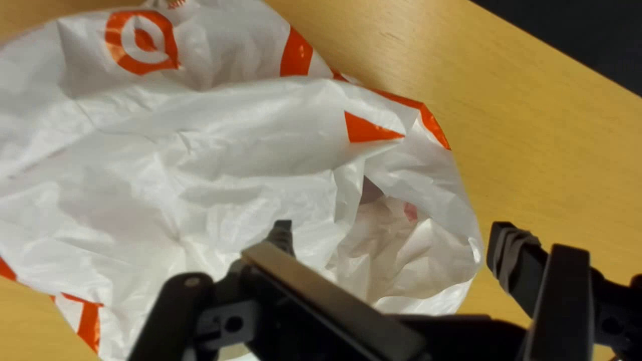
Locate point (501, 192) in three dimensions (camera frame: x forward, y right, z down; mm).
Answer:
(415, 201, 11)

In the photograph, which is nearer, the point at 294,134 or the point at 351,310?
the point at 351,310

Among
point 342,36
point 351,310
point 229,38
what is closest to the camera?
point 351,310

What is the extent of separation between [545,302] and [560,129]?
36.4 cm

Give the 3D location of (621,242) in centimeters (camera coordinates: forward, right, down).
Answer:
(49.7, 40.2, 8.0)

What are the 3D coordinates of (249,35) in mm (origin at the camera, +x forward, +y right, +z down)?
(245, -49, -98)

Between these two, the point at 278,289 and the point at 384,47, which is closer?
the point at 278,289

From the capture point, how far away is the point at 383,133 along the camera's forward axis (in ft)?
0.845

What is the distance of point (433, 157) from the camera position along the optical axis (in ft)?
0.919

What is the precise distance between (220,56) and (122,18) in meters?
0.056

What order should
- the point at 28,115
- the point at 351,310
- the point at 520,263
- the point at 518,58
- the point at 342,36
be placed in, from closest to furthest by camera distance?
the point at 351,310 → the point at 520,263 → the point at 28,115 → the point at 342,36 → the point at 518,58

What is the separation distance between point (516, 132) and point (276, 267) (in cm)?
35.2

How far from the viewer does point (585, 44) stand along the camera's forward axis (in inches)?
13.74

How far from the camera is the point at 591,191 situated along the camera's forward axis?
43.9cm

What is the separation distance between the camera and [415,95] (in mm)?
341

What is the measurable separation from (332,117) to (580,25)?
0.883ft

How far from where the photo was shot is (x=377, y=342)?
74mm

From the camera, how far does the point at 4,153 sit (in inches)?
7.62

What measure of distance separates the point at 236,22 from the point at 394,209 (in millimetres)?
199

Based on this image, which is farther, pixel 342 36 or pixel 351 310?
pixel 342 36

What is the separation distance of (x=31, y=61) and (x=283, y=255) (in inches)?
7.28

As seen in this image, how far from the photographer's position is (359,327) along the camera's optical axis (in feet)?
0.262

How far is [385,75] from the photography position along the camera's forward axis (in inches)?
12.87
